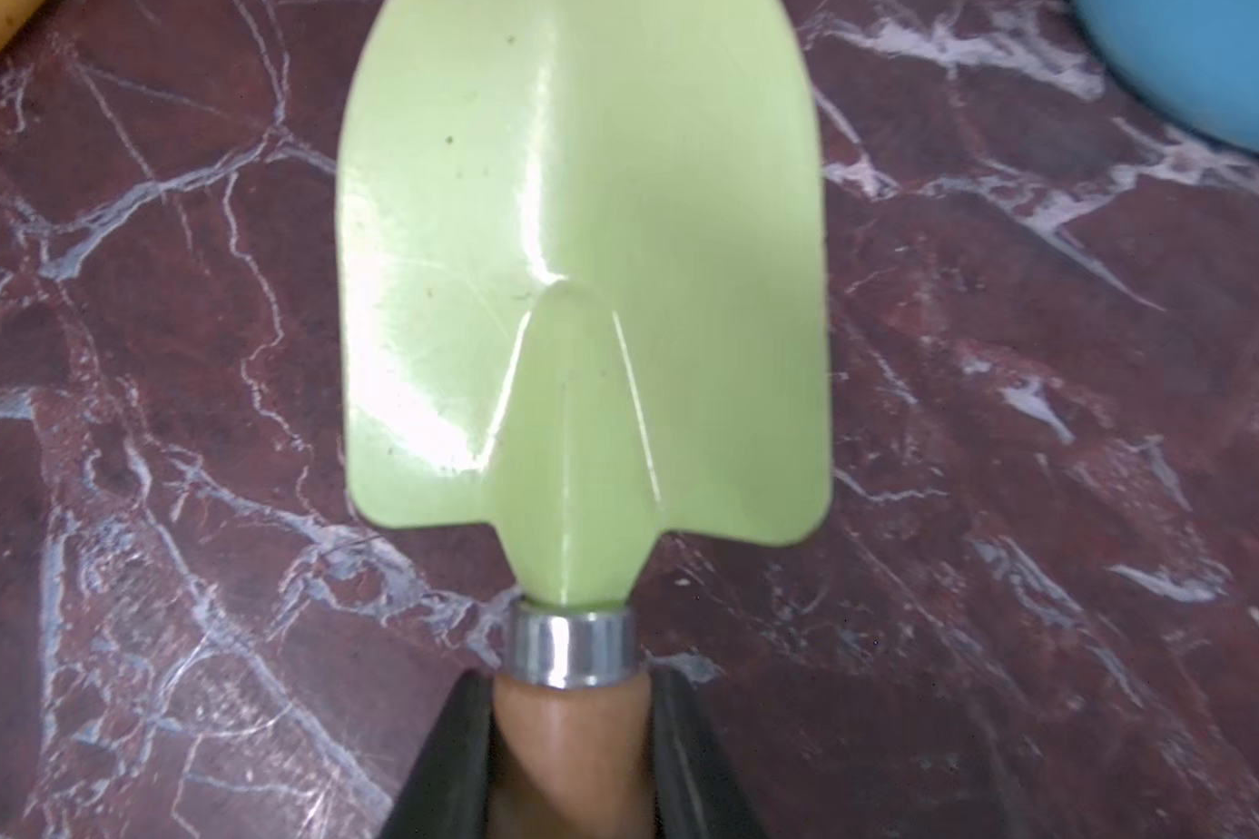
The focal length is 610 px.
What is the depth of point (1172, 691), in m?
0.18
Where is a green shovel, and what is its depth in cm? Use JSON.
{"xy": [585, 213], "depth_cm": 8.6}
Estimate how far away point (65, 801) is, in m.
0.15
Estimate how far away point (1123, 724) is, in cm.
17.8
